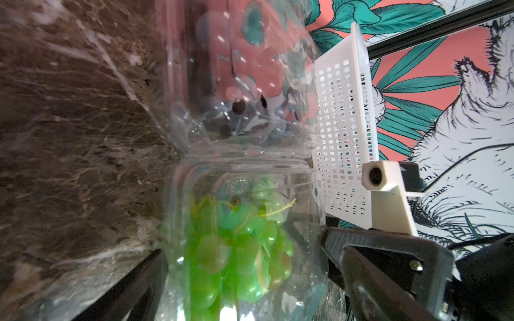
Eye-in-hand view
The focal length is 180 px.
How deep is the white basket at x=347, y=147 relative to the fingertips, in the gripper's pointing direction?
Approximately 21.8 cm.

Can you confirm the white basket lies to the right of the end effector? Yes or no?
Yes.

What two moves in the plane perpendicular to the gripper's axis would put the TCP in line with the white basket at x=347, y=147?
Right by 16.2 cm; down by 4.0 cm.

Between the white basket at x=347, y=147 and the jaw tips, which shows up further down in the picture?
The jaw tips.

